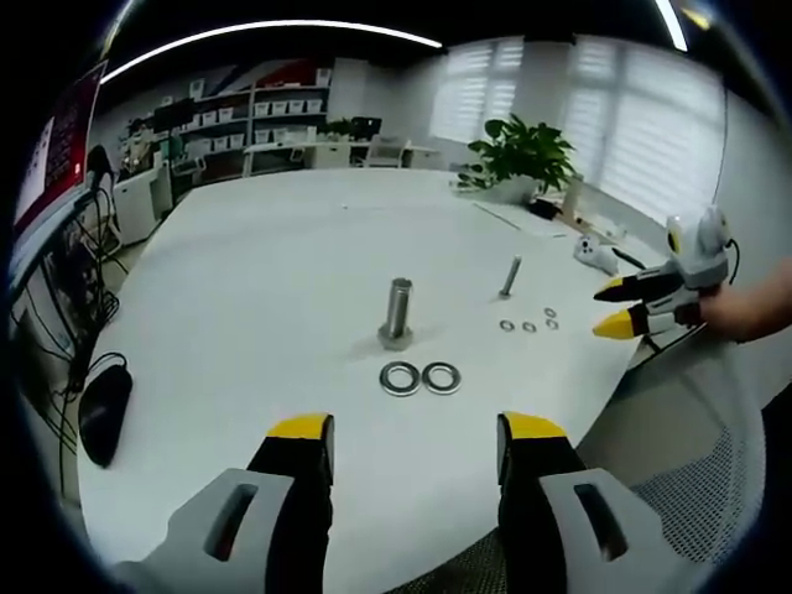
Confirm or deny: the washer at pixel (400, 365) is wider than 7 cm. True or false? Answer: False
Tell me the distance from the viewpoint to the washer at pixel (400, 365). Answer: I'd say 23.4 cm.
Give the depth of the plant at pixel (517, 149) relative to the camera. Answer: About 78.8 cm.
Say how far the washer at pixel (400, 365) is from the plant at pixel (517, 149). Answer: About 92.0 cm apart.
